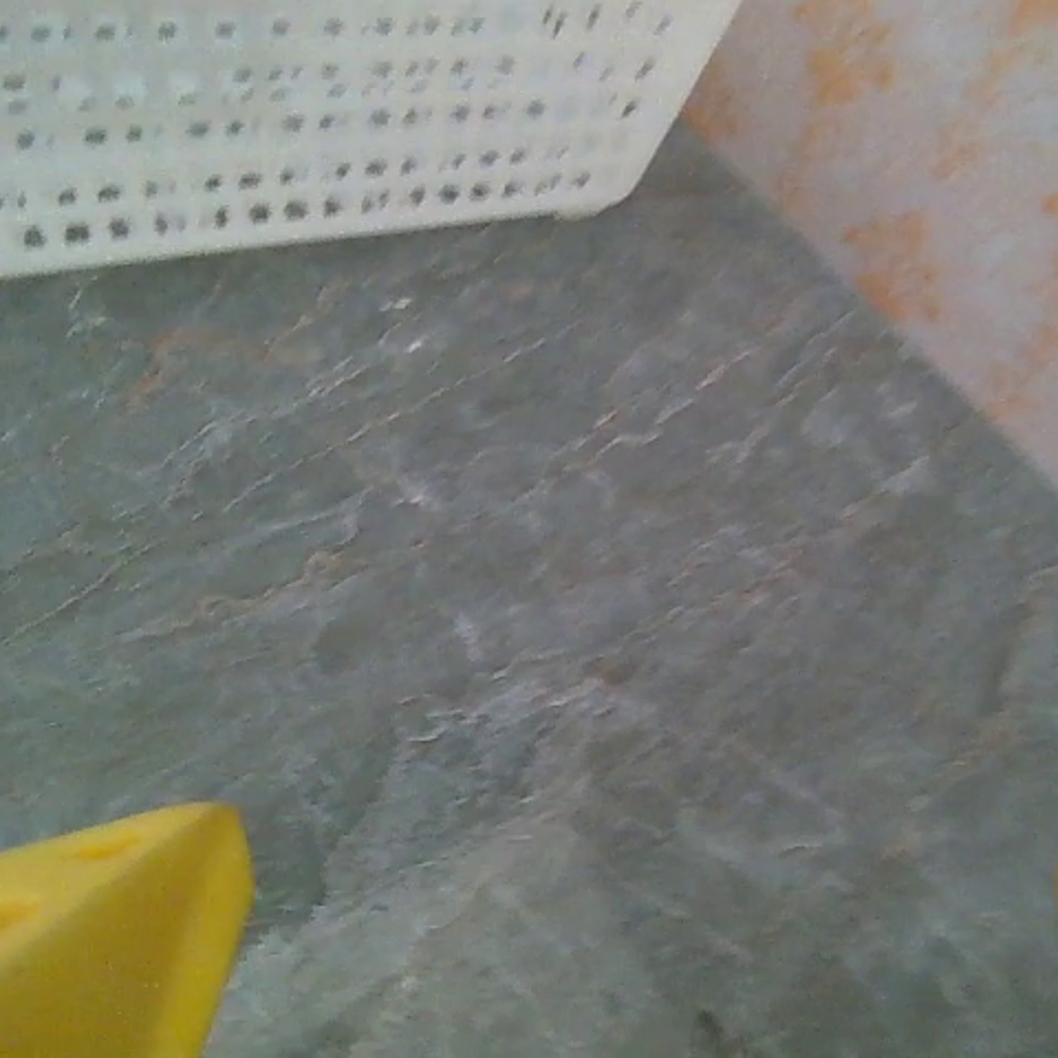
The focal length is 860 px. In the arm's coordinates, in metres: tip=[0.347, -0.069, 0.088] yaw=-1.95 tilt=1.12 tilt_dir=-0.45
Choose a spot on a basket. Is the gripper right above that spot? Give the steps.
Basket: pixel (111, 133)
Spot straight below the gripper: (592, 978)
Offset right in the image ≈ -0.109 m
Offset up in the image ≈ 0.138 m
Image right, in the arm's axes = (cos(yaw), sin(yaw)) = (cos(-1.95), sin(-1.95)) = (-0.370, -0.929)
Image up, in the arm's axes = (-sin(yaw), cos(yaw)) = (0.929, -0.370)
Move = offset right × image right + offset up × image up = -0.109 × (-0.370, -0.929) + 0.138 × (0.929, -0.370) = (0.169, 0.050) m
Target = tip + move = (0.347, -0.069) + (0.169, 0.050) = (0.516, -0.019) m
Distance to move = √(0.169² + 0.050²) = 0.176 m
Lined up (within 0.02 m)? 0.176 ≥ 0.02, so no
